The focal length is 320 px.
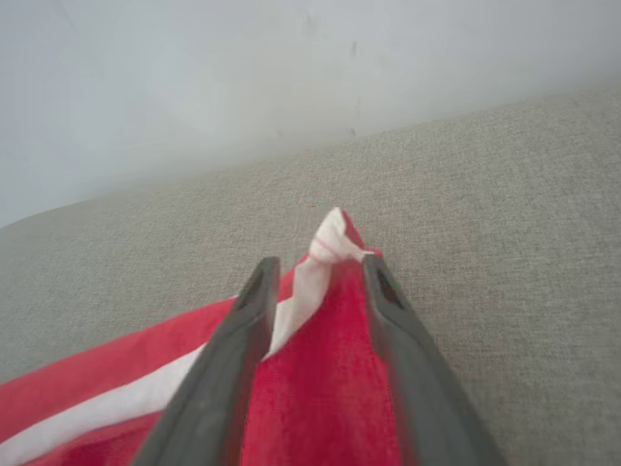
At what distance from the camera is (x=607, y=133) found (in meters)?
0.133

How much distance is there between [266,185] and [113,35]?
0.280m

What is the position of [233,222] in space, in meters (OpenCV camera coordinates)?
(-0.047, -0.006, 0.199)

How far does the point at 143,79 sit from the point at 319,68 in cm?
20.4

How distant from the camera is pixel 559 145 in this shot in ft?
0.456

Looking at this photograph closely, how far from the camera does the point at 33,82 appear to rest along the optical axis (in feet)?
1.335

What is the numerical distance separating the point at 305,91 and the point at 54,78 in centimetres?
30.3

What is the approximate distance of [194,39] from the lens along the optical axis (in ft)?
1.104

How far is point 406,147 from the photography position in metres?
0.183

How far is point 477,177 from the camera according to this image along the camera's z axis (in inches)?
5.79

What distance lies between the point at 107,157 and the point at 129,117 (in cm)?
9.6

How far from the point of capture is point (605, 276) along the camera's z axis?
0.316 ft

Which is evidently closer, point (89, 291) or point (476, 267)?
point (476, 267)

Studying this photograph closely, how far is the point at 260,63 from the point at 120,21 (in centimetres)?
14.2

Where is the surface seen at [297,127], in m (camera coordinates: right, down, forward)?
(-0.014, -0.127, 0.394)

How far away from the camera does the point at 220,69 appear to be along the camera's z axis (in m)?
0.357

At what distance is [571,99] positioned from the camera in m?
0.156

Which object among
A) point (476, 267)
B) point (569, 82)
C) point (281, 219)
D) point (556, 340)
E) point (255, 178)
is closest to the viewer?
point (556, 340)

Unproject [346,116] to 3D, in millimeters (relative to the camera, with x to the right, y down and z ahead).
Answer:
(42, -132, 371)

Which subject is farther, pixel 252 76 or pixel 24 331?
pixel 252 76

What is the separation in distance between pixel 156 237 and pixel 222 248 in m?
0.065

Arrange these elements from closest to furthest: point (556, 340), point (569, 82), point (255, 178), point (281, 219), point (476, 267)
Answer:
1. point (556, 340)
2. point (476, 267)
3. point (281, 219)
4. point (255, 178)
5. point (569, 82)

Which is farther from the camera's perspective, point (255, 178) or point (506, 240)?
point (255, 178)
